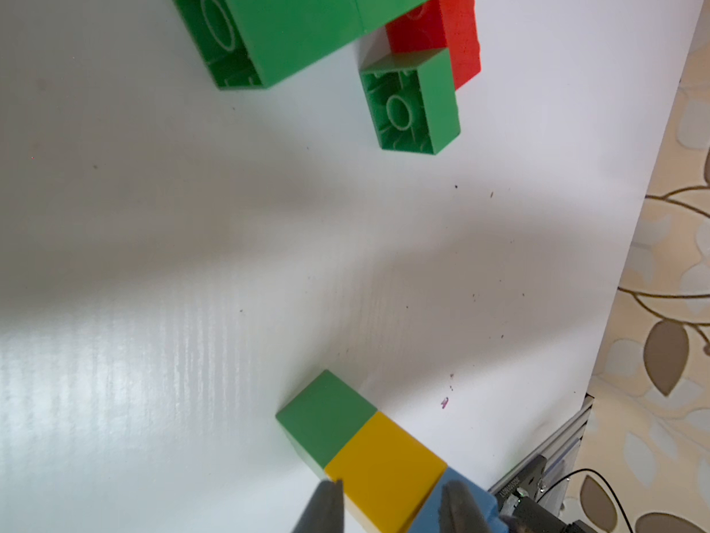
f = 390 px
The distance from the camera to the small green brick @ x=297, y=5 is 0.10 m.
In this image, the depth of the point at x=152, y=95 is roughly 0.12 m.
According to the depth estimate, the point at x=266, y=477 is 0.18 m from the camera.
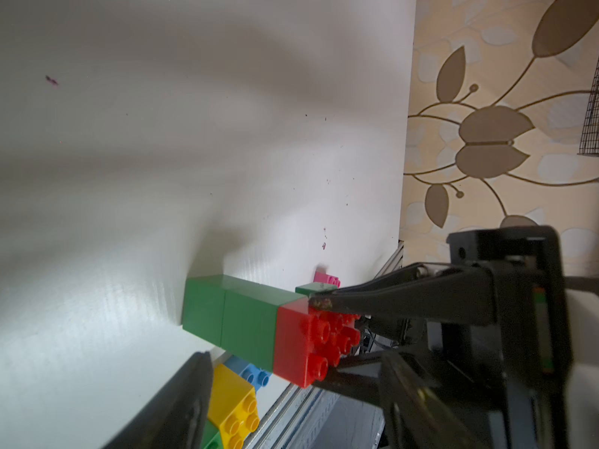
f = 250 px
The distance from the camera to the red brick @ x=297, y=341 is 0.13 m.
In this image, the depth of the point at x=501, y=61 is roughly 0.54 m.
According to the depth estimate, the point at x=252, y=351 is 0.14 m from the camera.
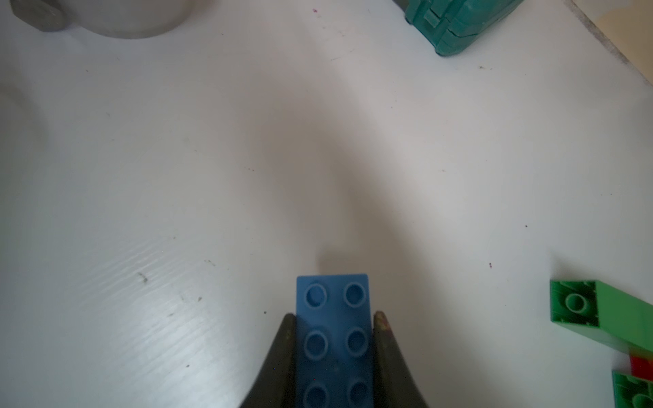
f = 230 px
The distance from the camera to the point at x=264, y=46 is 0.20 m.
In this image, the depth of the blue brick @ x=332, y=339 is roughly 0.08 m.
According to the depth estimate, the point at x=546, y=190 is 0.23 m from the camera.
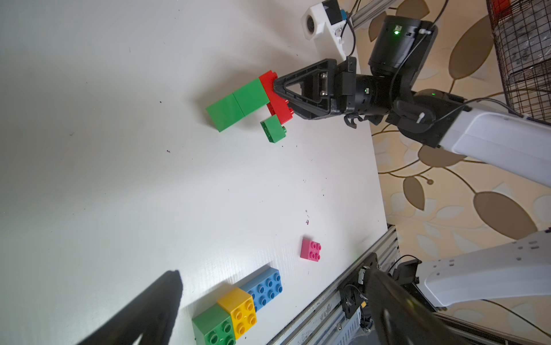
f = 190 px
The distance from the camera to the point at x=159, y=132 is 0.22 m.
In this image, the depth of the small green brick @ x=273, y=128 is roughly 0.27 m.
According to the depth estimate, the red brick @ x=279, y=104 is 0.27 m from the camera.
